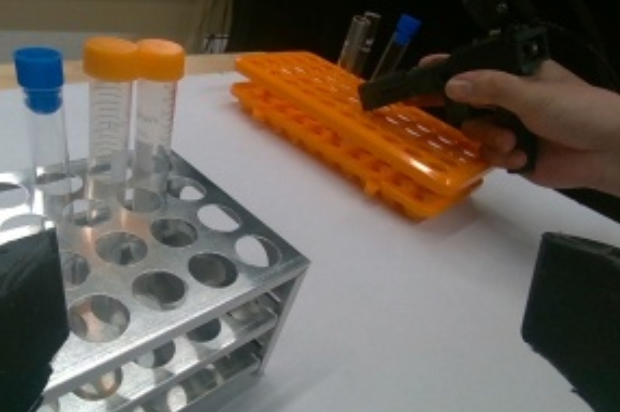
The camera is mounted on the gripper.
In relation to the orange rack @ 395,150, is the blue cap @ 40,61 right or left in the image?
=> Left.
Seen from the camera, does the blue cap @ 40,61 have to move closer or farther to get over to the orange rack @ 395,150?
=> Farther.
Is the blue cap @ 40,61 more than 2.8 cm wide?
=> No.
